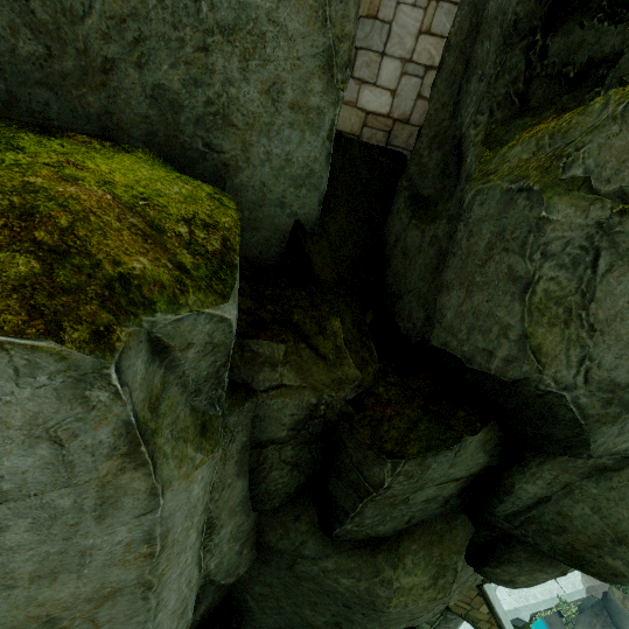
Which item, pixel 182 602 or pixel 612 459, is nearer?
pixel 182 602

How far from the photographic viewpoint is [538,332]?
2722 mm

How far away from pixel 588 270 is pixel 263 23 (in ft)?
9.69

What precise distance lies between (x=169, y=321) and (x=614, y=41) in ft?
11.9

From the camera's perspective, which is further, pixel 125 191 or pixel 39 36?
pixel 39 36

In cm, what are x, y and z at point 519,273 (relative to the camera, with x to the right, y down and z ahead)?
(153, -30, 277)

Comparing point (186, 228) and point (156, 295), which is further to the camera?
point (186, 228)

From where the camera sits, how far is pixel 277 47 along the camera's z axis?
2977mm

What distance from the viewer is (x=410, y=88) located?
18.0ft

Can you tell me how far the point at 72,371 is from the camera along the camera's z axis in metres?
1.58

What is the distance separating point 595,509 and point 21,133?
242 inches

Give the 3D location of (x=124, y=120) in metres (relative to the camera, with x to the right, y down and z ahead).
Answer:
(-1.44, -1.46, 2.93)

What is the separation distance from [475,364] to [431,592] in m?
3.85

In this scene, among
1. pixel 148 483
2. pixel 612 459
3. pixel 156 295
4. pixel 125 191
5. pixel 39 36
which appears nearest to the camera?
pixel 156 295

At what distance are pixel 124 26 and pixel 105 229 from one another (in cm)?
167

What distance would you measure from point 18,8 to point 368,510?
192 inches

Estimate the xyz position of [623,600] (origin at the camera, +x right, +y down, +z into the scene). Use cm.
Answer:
(2813, 2606, 3234)

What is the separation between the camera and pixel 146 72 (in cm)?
282

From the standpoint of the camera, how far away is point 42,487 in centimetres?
176

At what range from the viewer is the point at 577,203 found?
2.53m

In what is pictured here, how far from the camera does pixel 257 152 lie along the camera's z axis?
3289mm

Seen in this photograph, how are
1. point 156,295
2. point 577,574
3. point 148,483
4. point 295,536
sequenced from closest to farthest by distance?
point 156,295, point 148,483, point 295,536, point 577,574

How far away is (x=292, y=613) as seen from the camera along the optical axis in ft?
19.4
